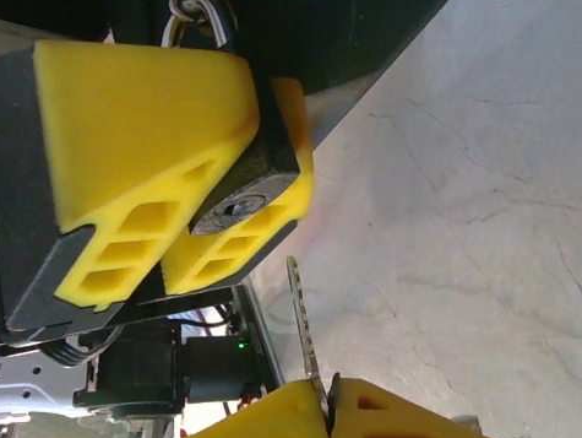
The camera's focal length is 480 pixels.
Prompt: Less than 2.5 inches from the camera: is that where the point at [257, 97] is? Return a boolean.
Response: false

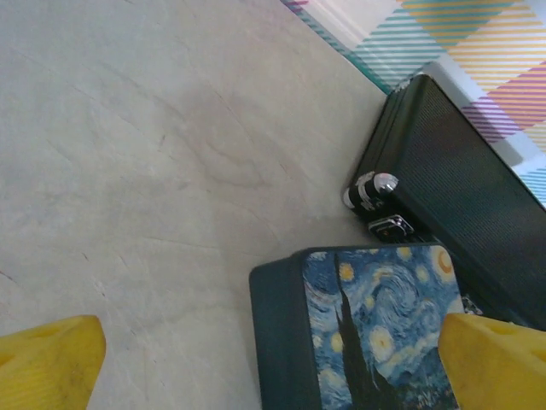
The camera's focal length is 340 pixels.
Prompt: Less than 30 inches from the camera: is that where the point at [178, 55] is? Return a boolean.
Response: true

